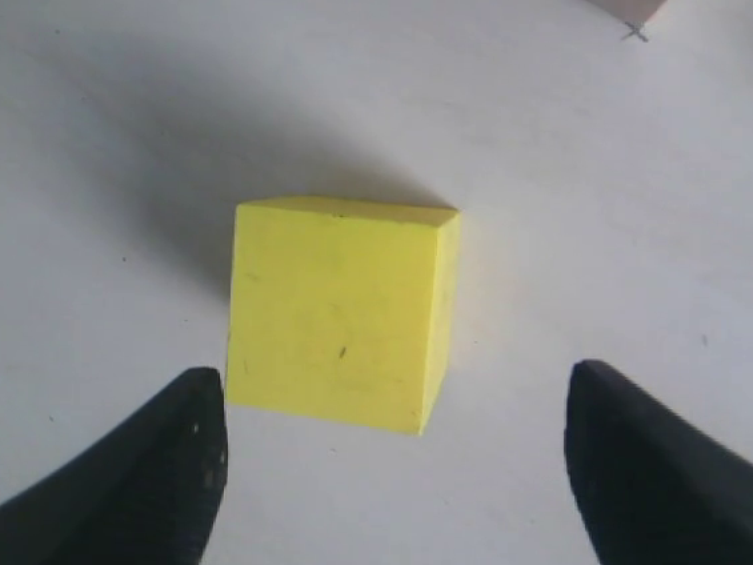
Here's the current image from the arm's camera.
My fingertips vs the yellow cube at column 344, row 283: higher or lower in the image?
lower
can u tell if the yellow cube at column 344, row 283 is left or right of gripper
left
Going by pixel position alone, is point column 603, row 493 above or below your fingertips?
below
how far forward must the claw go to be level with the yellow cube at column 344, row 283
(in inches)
about 2.6 in
